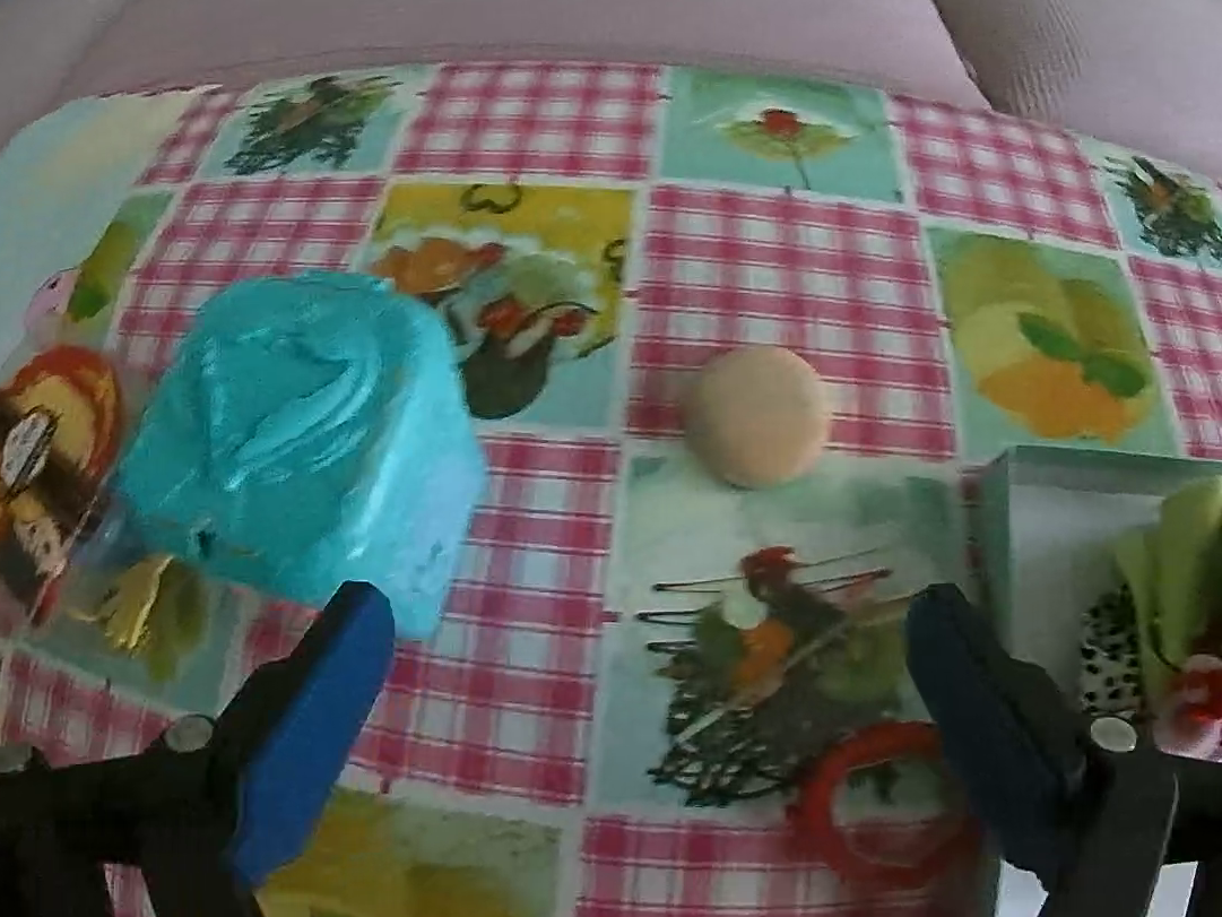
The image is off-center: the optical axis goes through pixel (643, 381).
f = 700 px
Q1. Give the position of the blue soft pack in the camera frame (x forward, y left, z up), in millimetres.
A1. (140, 73, -11)

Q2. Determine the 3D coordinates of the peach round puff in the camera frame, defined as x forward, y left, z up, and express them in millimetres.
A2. (224, -37, -6)

